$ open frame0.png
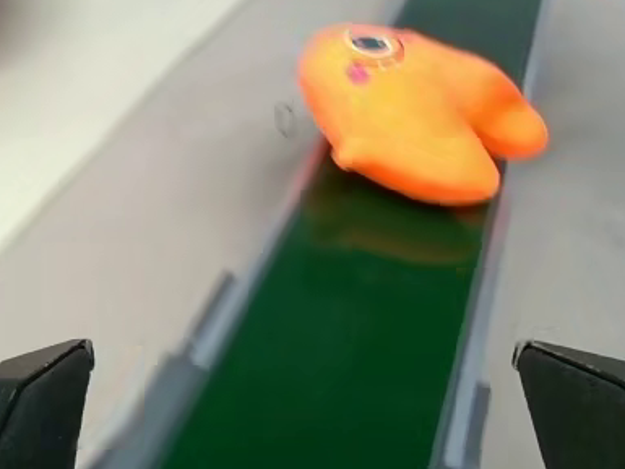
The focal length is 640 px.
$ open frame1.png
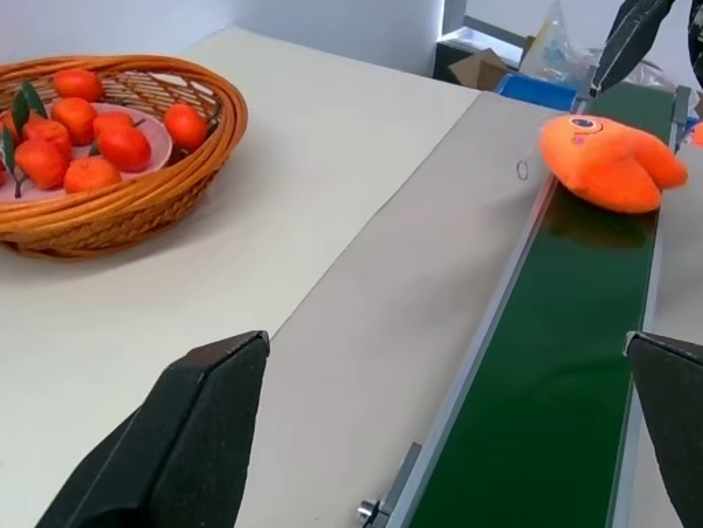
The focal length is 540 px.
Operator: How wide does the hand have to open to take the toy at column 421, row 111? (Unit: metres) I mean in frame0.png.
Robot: 0.107 metres
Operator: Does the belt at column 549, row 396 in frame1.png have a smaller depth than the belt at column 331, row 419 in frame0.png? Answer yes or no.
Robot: no
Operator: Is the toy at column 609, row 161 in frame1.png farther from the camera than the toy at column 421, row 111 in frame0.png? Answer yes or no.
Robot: yes
